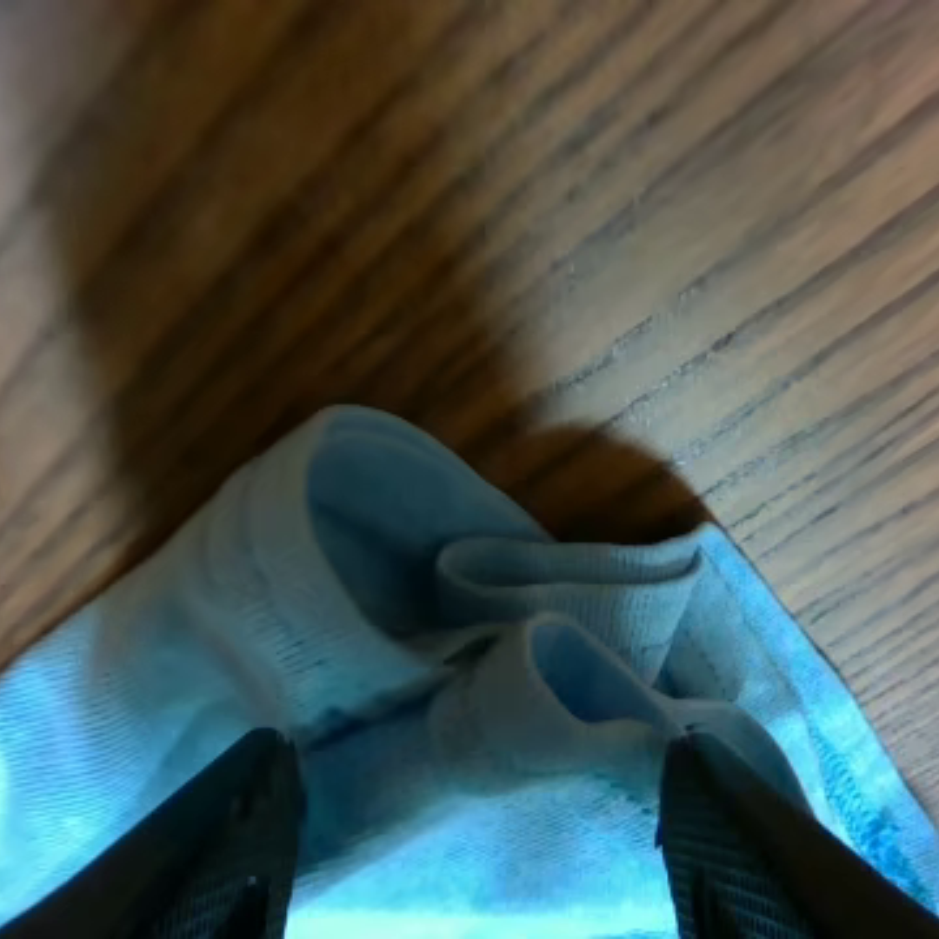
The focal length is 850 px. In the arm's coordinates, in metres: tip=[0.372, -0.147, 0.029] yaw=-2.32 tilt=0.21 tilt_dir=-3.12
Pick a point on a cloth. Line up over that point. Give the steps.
Cloth: at (481, 663)
Going straight down, the gripper lands at: (475, 776)
Gap right in the picture ~ 0.001 m
Gap up in the picture ~ 0.013 m
Picture right, in the arm's axes = (cos(yaw), sin(yaw)) = (cos(-2.32), sin(-2.32)) = (-0.681, -0.732)
Picture up, in the arm's axes = (-sin(yaw), cos(yaw)) = (0.732, -0.681)
Move = gap right * picture right + gap up * picture up = 0.001 * (-0.681, -0.732) + 0.013 * (0.732, -0.681) = (0.009, -0.010) m
New position = tip + move = (0.372, -0.147) + (0.009, -0.010) = (0.381, -0.157) m
Length of the move = sqrt(0.009**2 + (-0.010)**2) = 0.013 m
Lined up already (within 0.02 m)? 0.013 < 0.02, so yes
